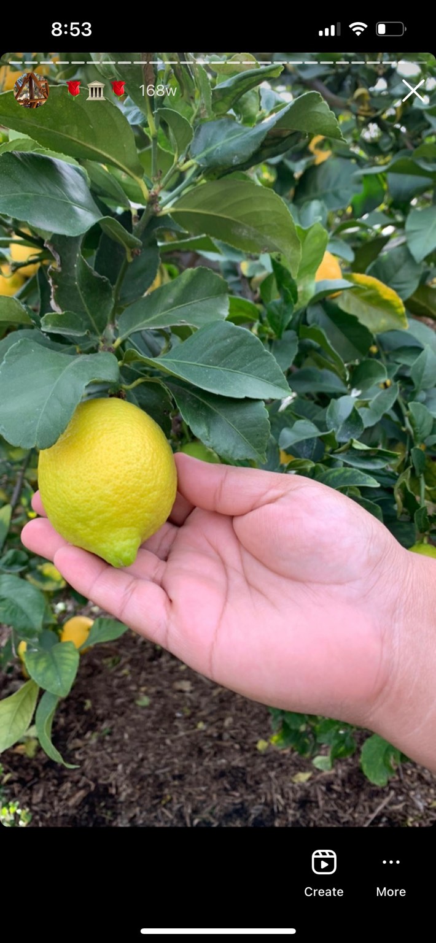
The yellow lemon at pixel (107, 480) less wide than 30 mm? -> No.
